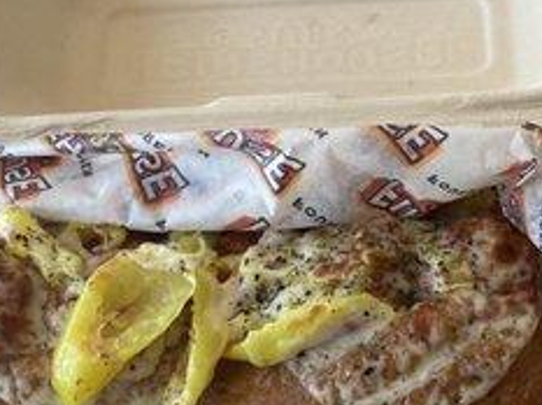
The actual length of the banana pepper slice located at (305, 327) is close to 0.045 meters.
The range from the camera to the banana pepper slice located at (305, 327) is 0.430 meters.
